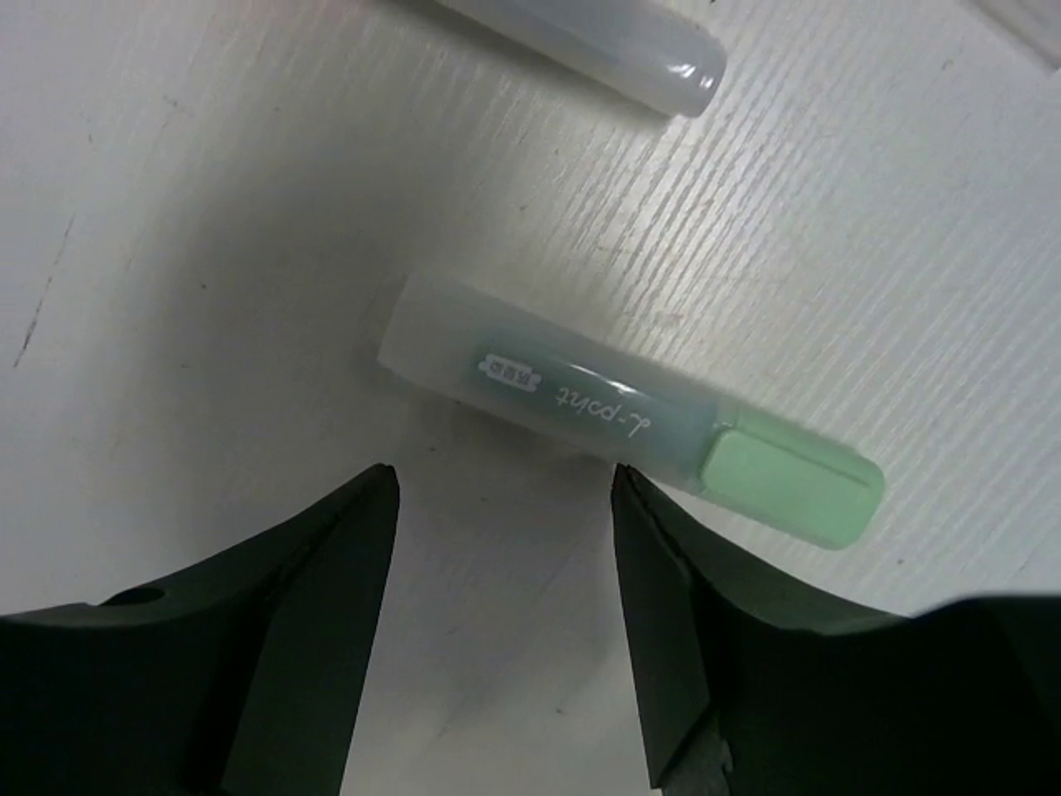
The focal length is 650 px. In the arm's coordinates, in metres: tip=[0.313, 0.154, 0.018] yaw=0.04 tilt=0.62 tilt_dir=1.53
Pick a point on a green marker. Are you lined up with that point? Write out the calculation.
Green marker: pixel (458, 340)
Going straight down, the gripper lands at: (503, 468)
Gap right in the picture ~ -0.009 m
Gap up in the picture ~ 0.032 m
Picture right, in the arm's axes = (cos(yaw), sin(yaw)) = (cos(0.04), sin(0.04)) = (0.999, 0.040)
Picture up, in the arm's axes = (-sin(yaw), cos(yaw)) = (-0.040, 0.999)
Move = gap right * picture right + gap up * picture up = -0.009 * (0.999, 0.040) + 0.032 * (-0.040, 0.999) = (-0.010, 0.032) m
Goal = tip + move = (0.313, 0.154) + (-0.010, 0.032) = (0.303, 0.186) m
Length of the move = sqrt((-0.010)**2 + 0.032**2) = 0.034 m
Lined up (within 0.02 m)? 0.034 >= 0.02, so no
